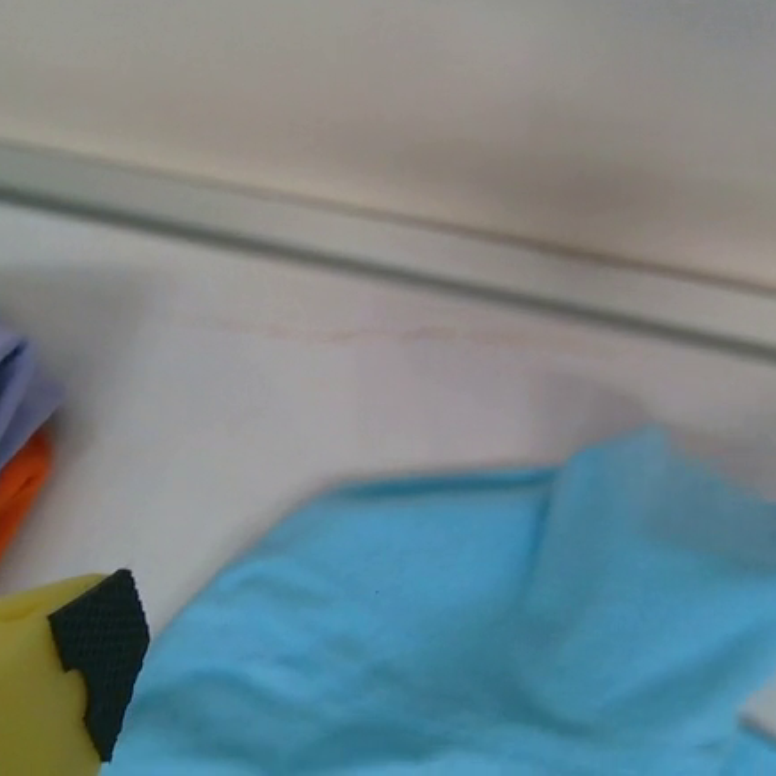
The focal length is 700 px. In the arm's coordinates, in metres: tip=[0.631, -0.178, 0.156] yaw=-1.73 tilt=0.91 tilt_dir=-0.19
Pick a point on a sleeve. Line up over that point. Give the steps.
Sleeve: pixel (614, 598)
Spot straight below the gripper: (473, 655)
Offset right in the image ~ 0.043 m
Offset up in the image ~ 0.016 m
Image right, in the arm's axes = (cos(yaw), sin(yaw)) = (cos(-1.73), sin(-1.73)) = (-0.159, -0.987)
Image up, in the arm's axes = (-sin(yaw), cos(yaw)) = (0.987, -0.159)
Move = offset right * image right + offset up * image up = 0.043 * (-0.159, -0.987) + 0.016 * (0.987, -0.159) = (0.009, -0.045) m
New position = tip + move = (0.631, -0.178) + (0.009, -0.045) = (0.640, -0.223) m
Length of the move = sqrt(0.009**2 + (-0.045)**2) = 0.046 m
Lined up already (within 0.02 m)? 0.046 >= 0.02, so no
